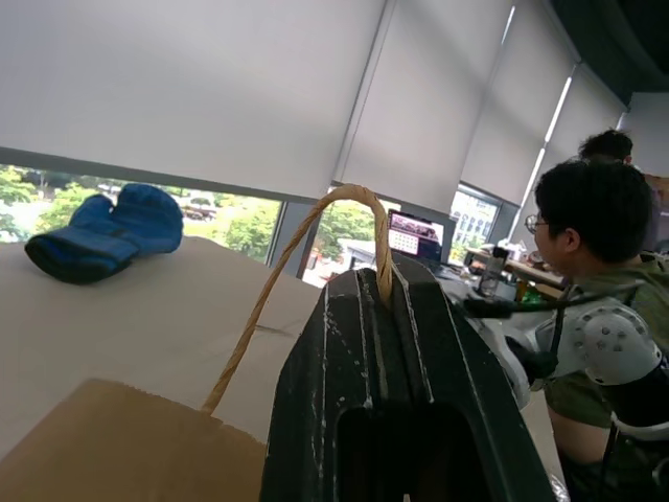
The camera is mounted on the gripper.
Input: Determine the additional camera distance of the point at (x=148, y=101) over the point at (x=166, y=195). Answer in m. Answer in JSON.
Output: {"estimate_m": 0.218}
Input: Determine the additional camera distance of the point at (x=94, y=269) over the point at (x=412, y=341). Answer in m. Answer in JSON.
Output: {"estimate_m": 0.460}
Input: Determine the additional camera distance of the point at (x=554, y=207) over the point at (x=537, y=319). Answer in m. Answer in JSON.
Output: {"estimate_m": 0.495}
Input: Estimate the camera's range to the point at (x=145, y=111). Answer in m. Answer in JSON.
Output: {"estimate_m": 0.914}
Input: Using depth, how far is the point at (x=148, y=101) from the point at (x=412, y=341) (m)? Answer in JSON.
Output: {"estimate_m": 1.013}
